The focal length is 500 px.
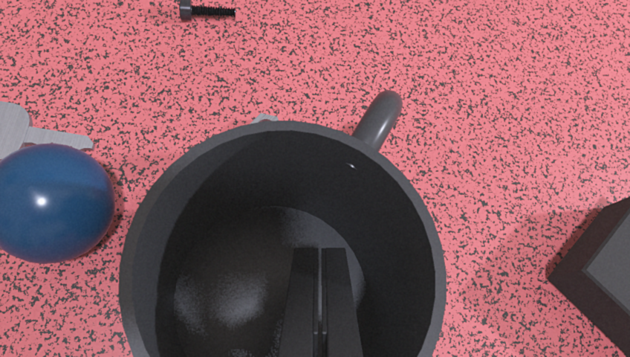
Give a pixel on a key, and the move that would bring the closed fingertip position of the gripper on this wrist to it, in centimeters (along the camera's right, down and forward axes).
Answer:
(26,134), offset (-11.9, -4.3, 5.0)

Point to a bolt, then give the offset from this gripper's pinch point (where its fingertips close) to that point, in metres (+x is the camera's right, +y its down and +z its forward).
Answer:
(202, 10), offset (-0.054, -0.103, 0.077)

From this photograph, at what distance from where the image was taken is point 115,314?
0.622 feet

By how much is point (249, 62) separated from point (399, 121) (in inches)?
2.96

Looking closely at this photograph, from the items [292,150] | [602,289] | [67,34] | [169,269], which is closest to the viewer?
[292,150]

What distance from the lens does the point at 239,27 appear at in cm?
23.8

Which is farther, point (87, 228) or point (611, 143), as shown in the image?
point (611, 143)

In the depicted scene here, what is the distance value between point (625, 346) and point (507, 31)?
0.515 feet

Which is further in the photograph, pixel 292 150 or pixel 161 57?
pixel 161 57

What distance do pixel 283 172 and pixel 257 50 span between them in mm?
89

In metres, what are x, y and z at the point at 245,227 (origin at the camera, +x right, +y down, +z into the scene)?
(-0.028, 0.020, 0.203)

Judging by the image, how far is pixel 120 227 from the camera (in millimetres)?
200

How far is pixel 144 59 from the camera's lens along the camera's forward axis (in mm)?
226

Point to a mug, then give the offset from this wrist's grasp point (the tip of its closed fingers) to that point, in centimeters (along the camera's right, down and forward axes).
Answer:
(251, 227), offset (-2.7, -0.5, 4.9)

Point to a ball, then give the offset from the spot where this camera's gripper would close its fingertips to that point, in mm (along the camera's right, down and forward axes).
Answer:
(53,203), offset (-85, -17, 6)

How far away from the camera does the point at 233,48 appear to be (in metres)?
0.234

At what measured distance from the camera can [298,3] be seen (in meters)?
0.247

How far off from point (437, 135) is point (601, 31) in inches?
4.60

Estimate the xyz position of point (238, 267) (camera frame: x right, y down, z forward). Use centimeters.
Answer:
(-3.0, 3.5, 19.7)

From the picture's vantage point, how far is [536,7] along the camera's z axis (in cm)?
26.7

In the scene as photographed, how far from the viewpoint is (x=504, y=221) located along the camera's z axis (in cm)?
22.4
